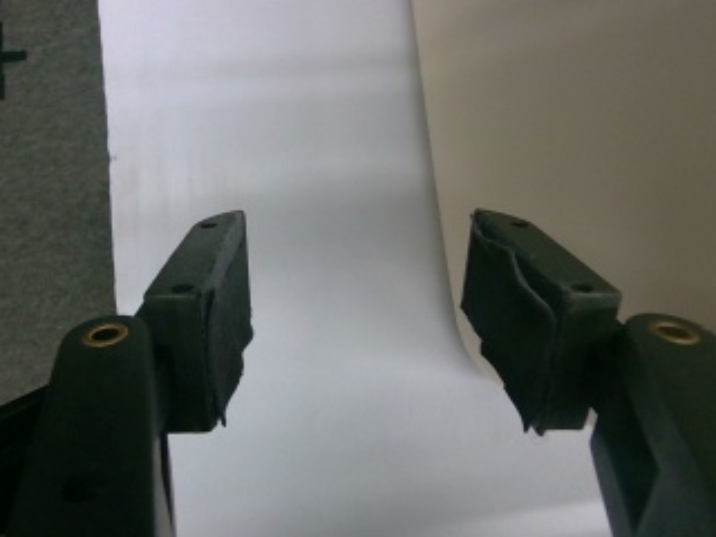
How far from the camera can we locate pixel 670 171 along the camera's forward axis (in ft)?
0.72

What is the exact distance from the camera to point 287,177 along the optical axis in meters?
0.20

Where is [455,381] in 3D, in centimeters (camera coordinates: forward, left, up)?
(20.1, -3.9, -4.6)

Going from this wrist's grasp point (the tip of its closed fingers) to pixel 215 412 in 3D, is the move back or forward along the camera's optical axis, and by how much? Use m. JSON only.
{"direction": "back", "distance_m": 0.025}

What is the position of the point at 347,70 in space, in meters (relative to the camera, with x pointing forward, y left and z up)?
(0.207, 0.005, 0.085)

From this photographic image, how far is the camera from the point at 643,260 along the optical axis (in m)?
0.21

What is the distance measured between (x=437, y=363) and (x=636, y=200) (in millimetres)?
111

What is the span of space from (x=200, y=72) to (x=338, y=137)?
0.209 ft

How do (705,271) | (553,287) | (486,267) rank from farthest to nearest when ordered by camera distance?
(705,271) → (486,267) → (553,287)

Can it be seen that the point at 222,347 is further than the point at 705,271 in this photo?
No

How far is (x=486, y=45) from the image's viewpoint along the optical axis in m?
0.21

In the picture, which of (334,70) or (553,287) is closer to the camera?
(553,287)

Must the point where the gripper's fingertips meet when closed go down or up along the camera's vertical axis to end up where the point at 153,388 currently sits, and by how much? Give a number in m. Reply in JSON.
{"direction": "down", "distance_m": 0.021}

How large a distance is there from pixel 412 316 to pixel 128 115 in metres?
0.14

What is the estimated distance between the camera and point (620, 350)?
0.253 feet

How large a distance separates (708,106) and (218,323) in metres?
0.24

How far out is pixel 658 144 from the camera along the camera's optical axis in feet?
0.72

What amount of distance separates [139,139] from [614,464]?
0.19 meters

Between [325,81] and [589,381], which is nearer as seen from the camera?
[589,381]

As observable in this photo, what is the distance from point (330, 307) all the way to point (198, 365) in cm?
11.9

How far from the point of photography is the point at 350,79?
0.680ft

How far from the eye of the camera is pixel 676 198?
0.717 ft

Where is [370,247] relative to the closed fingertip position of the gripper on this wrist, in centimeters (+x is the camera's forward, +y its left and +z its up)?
(9.3, -0.8, 0.4)

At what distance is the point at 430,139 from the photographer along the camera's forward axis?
0.20m

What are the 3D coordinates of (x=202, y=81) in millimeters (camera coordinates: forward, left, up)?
(198, 65, 78)

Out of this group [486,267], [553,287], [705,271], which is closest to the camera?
[553,287]

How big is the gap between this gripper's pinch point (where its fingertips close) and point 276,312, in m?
0.09
